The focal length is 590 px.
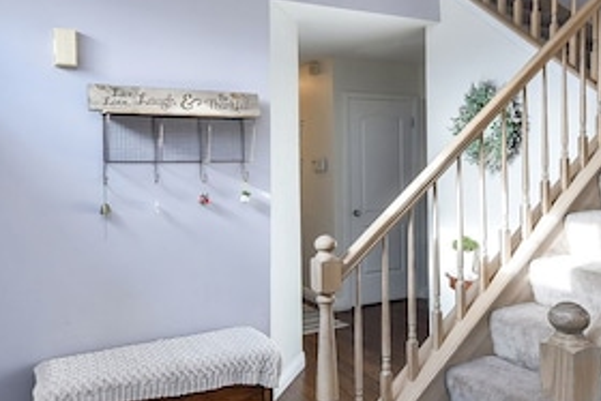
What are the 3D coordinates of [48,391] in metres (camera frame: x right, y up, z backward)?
(-1.06, -0.80, -2.60)

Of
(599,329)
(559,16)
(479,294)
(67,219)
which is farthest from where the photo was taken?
(559,16)

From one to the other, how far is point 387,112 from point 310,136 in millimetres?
807

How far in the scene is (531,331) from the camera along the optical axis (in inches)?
87.2

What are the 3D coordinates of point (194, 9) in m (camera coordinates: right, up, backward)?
(-0.56, 1.03, -3.15)

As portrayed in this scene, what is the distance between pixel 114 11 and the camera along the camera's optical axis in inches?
117

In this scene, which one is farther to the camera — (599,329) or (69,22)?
(69,22)

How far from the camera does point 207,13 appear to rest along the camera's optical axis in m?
3.19

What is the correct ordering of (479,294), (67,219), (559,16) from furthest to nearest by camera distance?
(559,16), (67,219), (479,294)

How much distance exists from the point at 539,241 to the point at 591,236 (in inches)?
8.2

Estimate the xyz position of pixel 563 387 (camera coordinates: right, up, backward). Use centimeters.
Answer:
(54, -38, -119)

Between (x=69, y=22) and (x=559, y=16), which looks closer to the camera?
(x=69, y=22)

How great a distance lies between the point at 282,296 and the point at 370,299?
2.30 m

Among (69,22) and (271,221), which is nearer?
(69,22)

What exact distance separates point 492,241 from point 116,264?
2.12 m

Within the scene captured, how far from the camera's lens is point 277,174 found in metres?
3.54

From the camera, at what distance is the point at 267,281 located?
3.43m

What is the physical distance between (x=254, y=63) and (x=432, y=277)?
1601mm

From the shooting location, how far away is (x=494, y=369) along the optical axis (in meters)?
2.23

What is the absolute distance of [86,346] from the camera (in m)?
3.01

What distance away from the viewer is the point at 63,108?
2.90m

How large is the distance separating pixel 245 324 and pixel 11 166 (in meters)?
1.46

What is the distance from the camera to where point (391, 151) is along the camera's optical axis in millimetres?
5836
